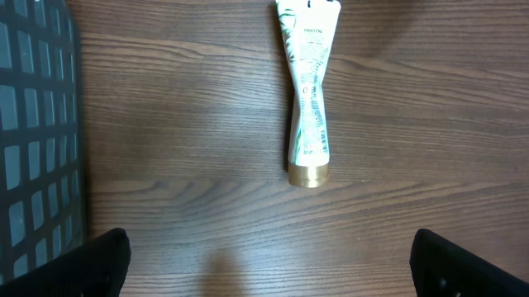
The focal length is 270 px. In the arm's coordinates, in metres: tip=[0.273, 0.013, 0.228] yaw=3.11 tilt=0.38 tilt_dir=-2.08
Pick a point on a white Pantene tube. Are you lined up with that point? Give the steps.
White Pantene tube: at (307, 16)
Going straight down, the gripper lands at: (230, 153)
Gap right in the image ≈ 0.080 m
Gap up in the image ≈ 0.151 m
Image right, in the arm's axes = (cos(yaw), sin(yaw)) = (cos(3.11), sin(3.11)) = (-1.000, 0.032)
Image up, in the arm's axes = (-sin(yaw), cos(yaw)) = (-0.032, -1.000)
Move = gap right × image right + gap up × image up = 0.080 × (-1.000, 0.032) + 0.151 × (-0.032, -1.000) = (-0.085, -0.148) m
New position = tip + move = (0.273, 0.013) + (-0.085, -0.148) = (0.188, -0.135) m
Distance to move = √((-0.085)² + (-0.148)²) = 0.171 m
Lined up (within 0.02 m)? 0.171 ≥ 0.02, so no
